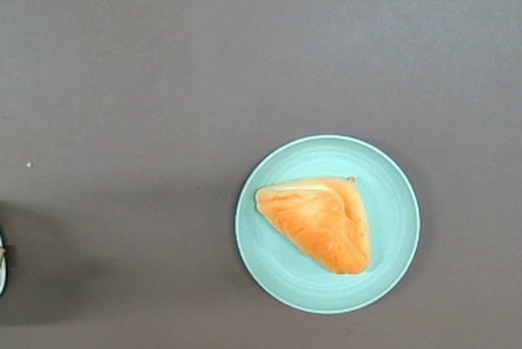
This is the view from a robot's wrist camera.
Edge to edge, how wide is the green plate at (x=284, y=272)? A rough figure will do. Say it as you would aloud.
Twenty centimetres.

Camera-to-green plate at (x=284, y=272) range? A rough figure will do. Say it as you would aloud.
Sixty-three centimetres.

